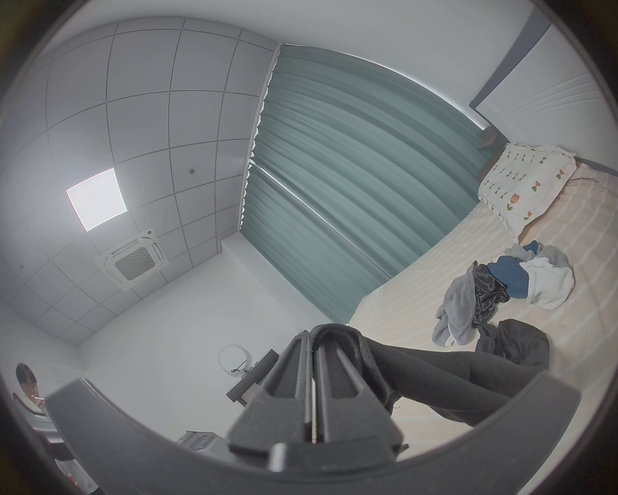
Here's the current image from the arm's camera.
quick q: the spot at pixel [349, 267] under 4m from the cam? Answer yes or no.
Yes
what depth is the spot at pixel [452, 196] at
112.1cm
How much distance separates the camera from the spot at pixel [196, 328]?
238.9cm
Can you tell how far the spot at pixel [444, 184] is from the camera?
111.7cm
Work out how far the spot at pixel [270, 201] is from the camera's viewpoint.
247.1cm
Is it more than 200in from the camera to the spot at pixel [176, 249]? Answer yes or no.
No
